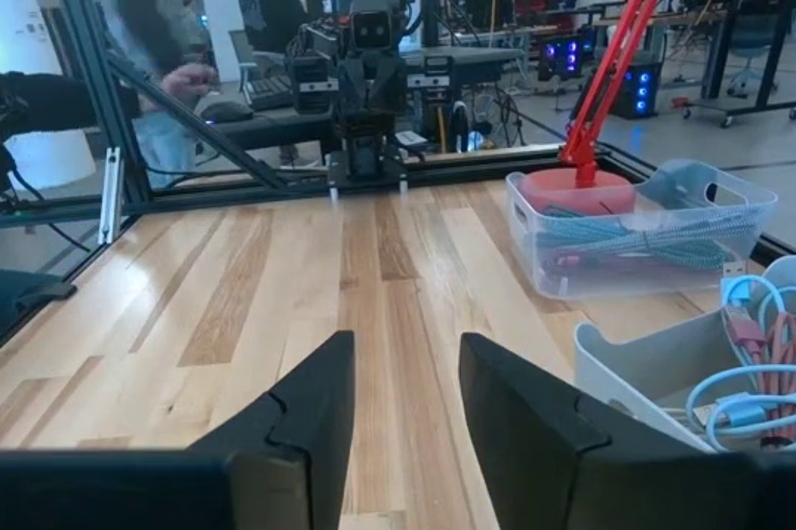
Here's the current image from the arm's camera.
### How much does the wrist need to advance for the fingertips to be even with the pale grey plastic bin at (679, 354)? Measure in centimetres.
16.0 centimetres forward.

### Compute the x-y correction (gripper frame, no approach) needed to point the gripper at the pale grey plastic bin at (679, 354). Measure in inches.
Go 7.2 inches to the right and 3.8 inches down.

